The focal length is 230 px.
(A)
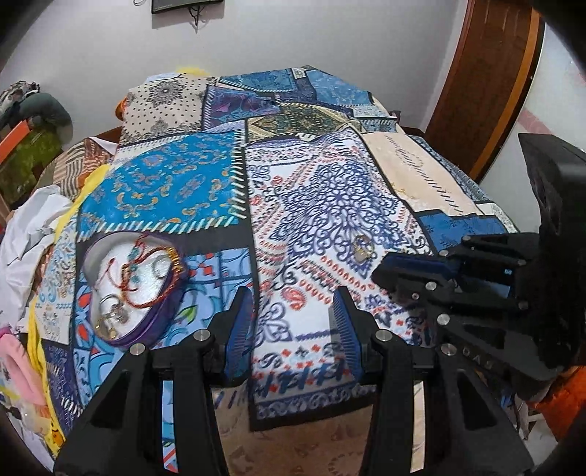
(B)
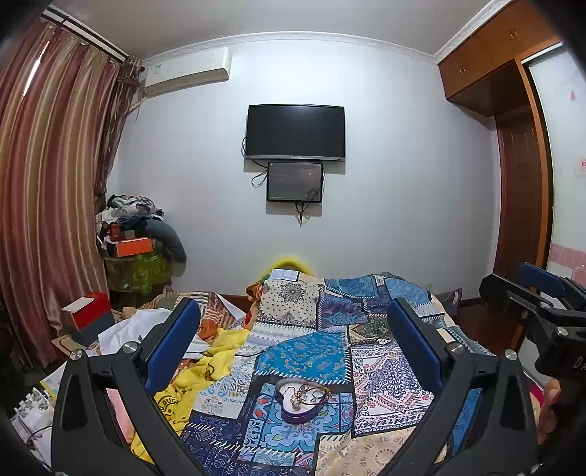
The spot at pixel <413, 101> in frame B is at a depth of 150.5 cm.
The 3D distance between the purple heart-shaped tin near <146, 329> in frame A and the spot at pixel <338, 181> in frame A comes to 20.7 cm.
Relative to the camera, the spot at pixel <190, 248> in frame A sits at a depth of 19.8 cm.
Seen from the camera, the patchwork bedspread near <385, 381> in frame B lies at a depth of 35.3 cm.
